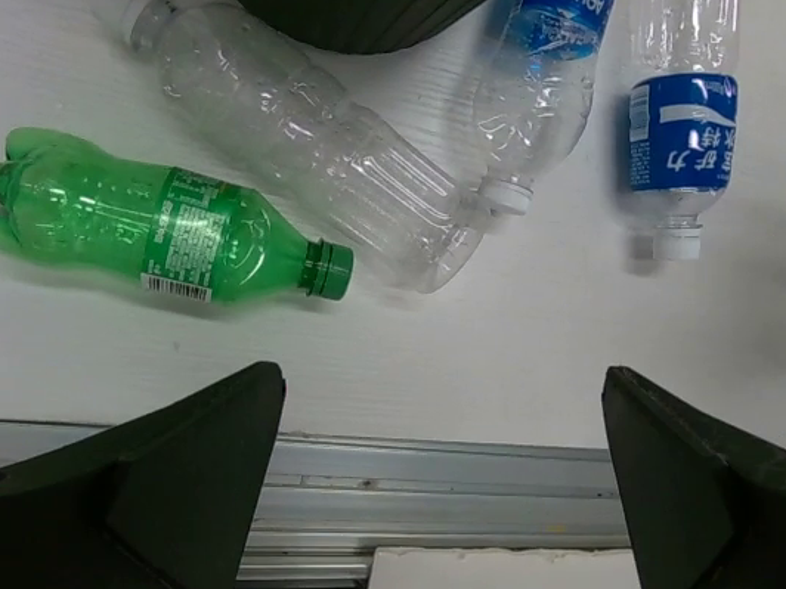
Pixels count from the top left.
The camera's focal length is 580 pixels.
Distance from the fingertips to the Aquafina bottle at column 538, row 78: 24.1 cm.
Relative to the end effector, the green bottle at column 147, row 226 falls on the left.
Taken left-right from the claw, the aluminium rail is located 2.3 cm to the right.
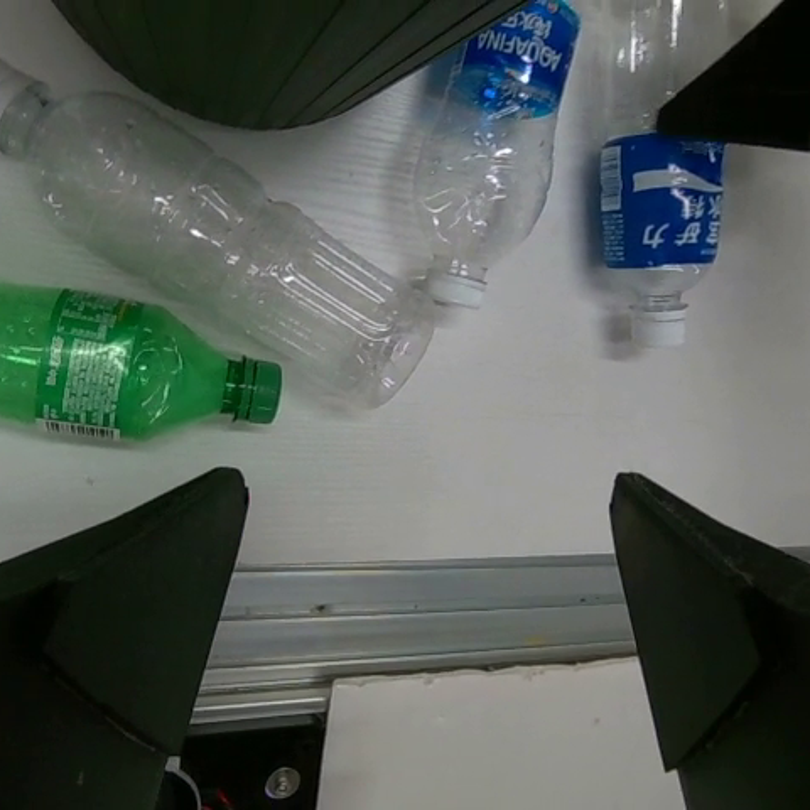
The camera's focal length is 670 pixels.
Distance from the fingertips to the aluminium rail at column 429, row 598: 27.2 cm.
